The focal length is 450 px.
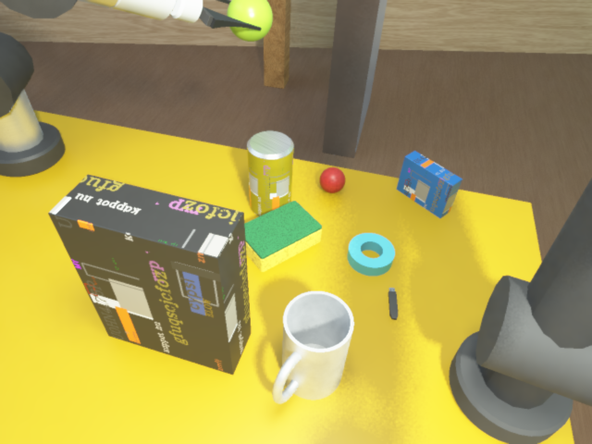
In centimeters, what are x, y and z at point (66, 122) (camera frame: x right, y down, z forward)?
(-44.3, -19.1, 85.8)

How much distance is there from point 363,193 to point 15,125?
567mm

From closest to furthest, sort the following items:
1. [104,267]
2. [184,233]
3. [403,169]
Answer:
[184,233] → [104,267] → [403,169]

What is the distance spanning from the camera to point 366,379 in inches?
20.26

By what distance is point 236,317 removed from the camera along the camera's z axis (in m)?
0.465

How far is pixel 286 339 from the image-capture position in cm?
44.2

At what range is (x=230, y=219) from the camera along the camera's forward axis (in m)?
0.396

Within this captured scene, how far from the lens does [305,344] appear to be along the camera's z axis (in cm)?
53.9

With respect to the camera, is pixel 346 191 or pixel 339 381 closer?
pixel 339 381

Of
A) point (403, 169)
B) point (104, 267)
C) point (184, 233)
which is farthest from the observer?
point (403, 169)

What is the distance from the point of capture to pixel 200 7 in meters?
0.546

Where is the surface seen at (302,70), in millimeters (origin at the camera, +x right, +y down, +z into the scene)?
(42, -915, 2696)

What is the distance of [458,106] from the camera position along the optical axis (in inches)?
97.08

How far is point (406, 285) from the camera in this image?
613 mm

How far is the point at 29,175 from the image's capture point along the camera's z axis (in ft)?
2.428

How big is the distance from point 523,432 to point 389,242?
0.924 ft

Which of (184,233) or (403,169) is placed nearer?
(184,233)

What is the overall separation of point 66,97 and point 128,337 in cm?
226.4

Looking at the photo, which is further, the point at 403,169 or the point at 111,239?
the point at 403,169

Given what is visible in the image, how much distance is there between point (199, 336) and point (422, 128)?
207.0 cm

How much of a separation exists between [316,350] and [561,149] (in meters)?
2.266

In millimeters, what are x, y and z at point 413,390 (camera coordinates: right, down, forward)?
(134, 192, 507)

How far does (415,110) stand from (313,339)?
2125mm
